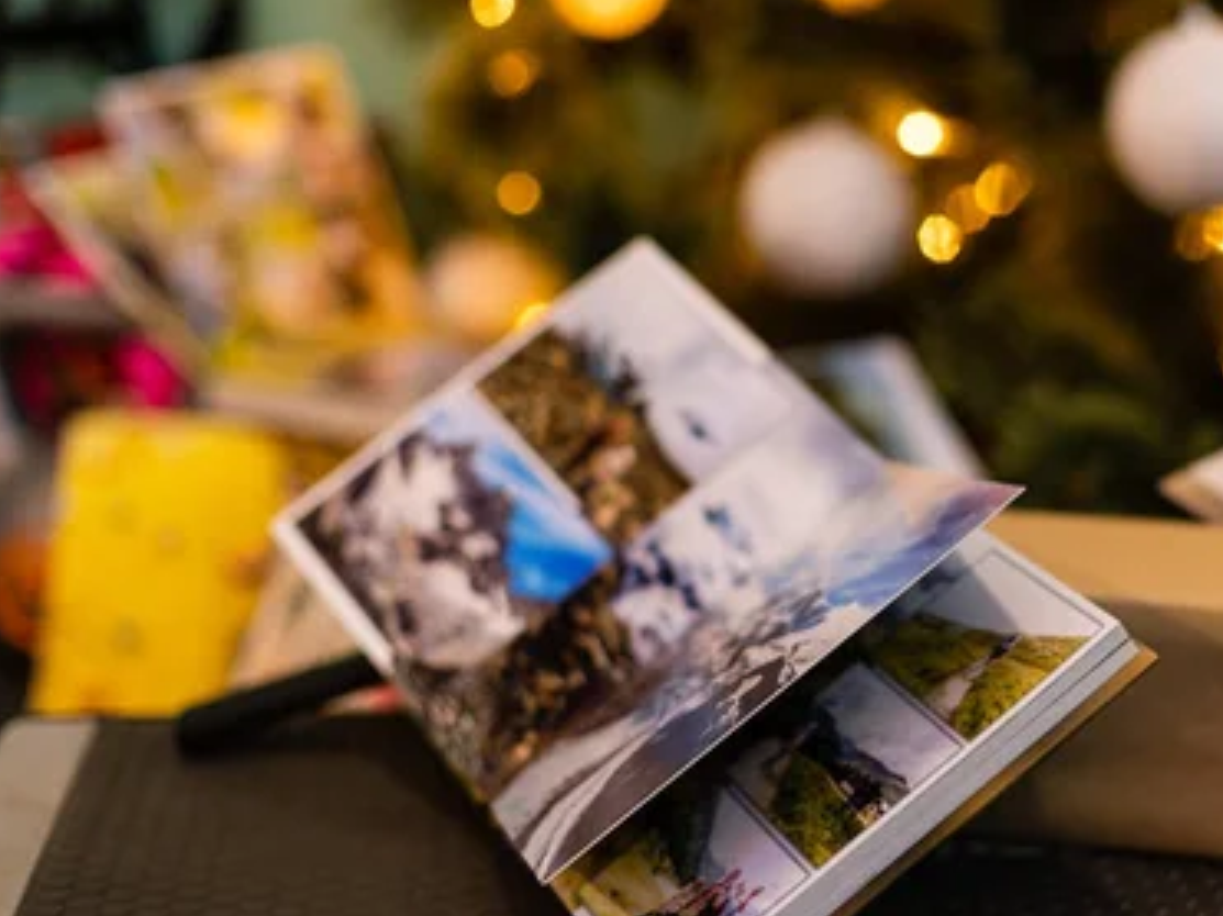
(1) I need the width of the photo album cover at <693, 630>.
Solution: About 18.4 centimetres.
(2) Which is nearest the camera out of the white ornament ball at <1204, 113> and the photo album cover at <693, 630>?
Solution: The photo album cover.
